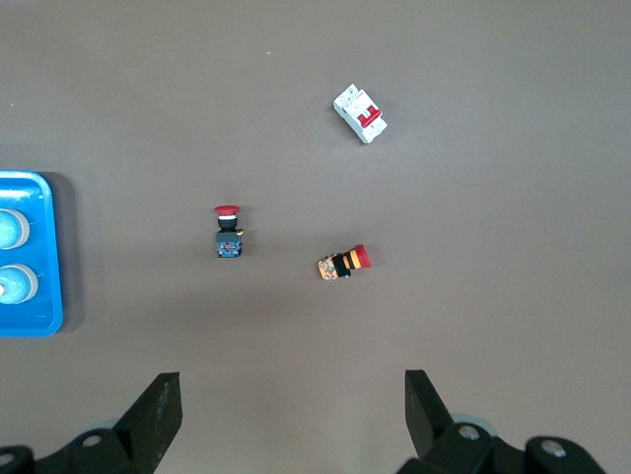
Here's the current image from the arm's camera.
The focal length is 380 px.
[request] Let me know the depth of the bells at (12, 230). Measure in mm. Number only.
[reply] 579
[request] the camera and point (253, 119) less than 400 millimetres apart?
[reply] no
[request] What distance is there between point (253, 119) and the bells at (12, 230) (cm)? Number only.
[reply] 40.7
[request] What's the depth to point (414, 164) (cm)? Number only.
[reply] 59.3
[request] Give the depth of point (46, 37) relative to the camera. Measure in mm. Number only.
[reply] 571
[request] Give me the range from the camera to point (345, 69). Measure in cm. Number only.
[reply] 57.4
